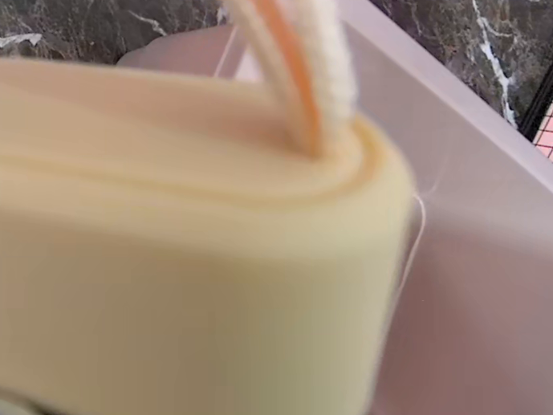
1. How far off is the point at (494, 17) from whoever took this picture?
20.5in.
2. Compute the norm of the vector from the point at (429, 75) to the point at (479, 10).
11.2in.
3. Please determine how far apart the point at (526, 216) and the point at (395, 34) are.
6.5in.
